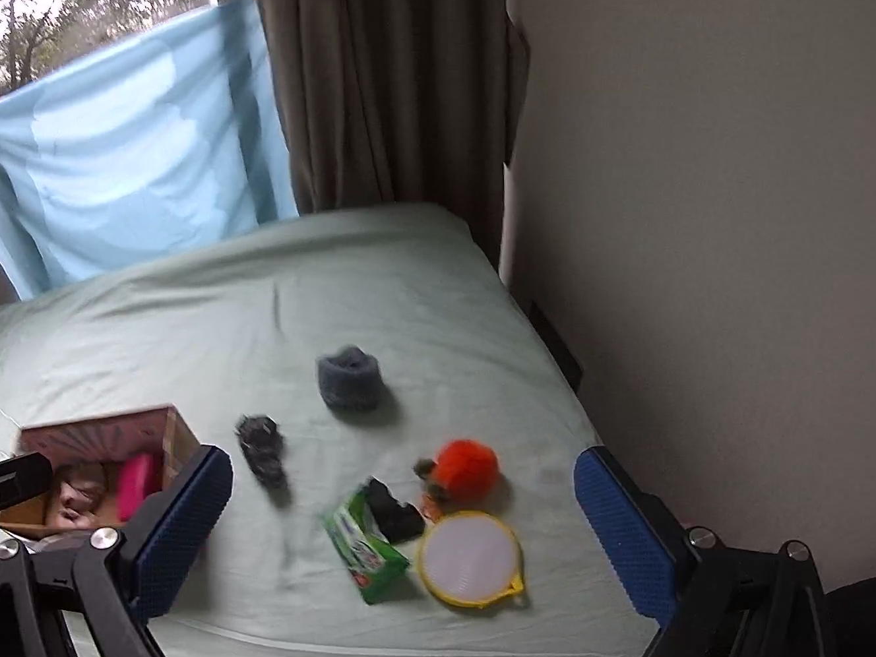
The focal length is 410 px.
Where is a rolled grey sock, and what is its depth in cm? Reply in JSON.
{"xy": [348, 376], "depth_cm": 50.5}
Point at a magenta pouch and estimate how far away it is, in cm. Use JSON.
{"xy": [133, 481], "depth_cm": 41.2}
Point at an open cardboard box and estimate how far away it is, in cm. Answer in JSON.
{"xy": [179, 431], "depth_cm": 43.4}
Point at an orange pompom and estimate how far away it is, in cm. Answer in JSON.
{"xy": [467, 466], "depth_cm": 40.9}
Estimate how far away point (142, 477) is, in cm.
41.7
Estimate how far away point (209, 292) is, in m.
0.758
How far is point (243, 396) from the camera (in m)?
0.571
